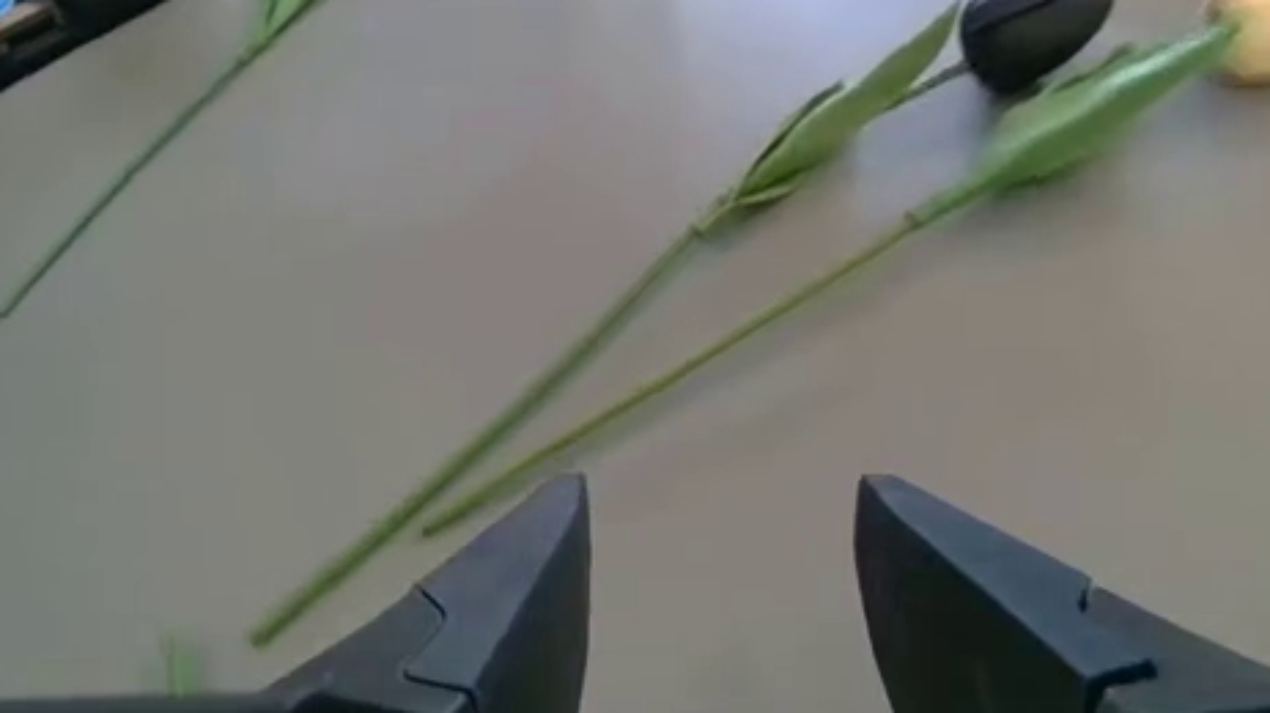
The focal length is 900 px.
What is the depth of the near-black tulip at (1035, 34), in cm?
27.3
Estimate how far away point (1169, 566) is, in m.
0.191
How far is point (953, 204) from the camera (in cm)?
26.6
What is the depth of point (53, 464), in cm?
31.3
